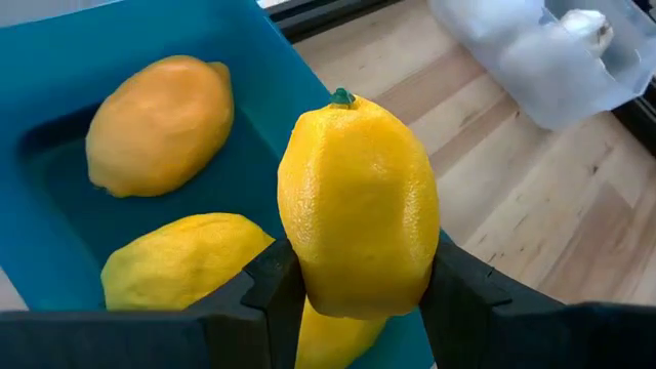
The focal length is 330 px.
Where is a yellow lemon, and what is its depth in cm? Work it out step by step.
Position in the image: (359, 206)
Edges: (332, 102), (390, 316)
Size in pixels = sqrt((390 - 332)**2 + (316 - 102)**2) = 222 px
Real size ~ 5.7 cm
Distance = focal length * real size / size in pixels = 330 * 5.7 / 222 = 8.5 cm
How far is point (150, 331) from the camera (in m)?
0.035
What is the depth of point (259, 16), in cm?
15.0
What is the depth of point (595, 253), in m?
0.257
